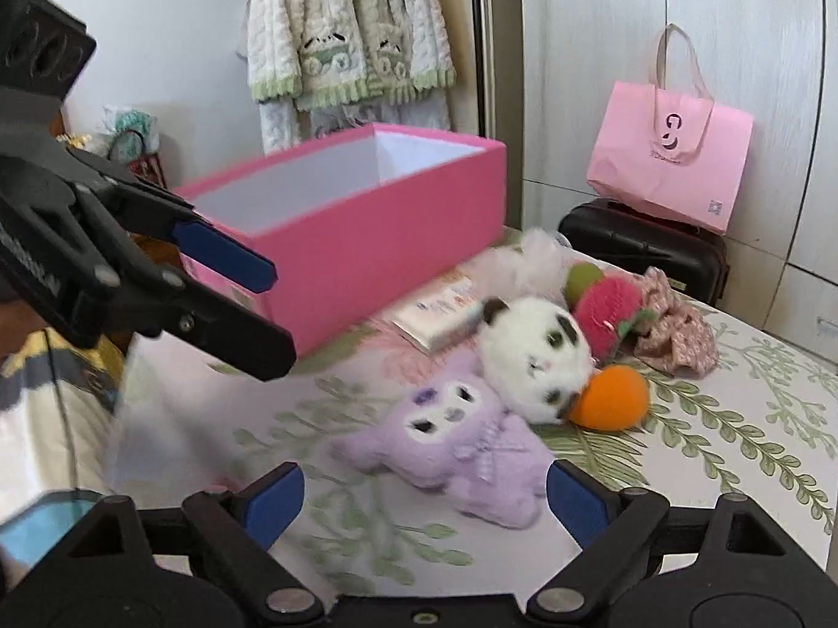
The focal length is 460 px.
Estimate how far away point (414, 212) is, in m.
0.37
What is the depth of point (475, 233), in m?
0.45
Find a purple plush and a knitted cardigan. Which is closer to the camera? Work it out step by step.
Purple plush: at (452, 436), depth: about 24.5 cm
Knitted cardigan: at (330, 38), depth: about 89.0 cm
Depths: 24.5 < 89.0
Closer to the camera: purple plush
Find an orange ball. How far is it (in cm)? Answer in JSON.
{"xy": [616, 400], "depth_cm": 25.9}
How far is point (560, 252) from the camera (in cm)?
29.8
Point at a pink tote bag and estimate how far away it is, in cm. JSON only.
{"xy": [669, 154], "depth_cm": 74.1}
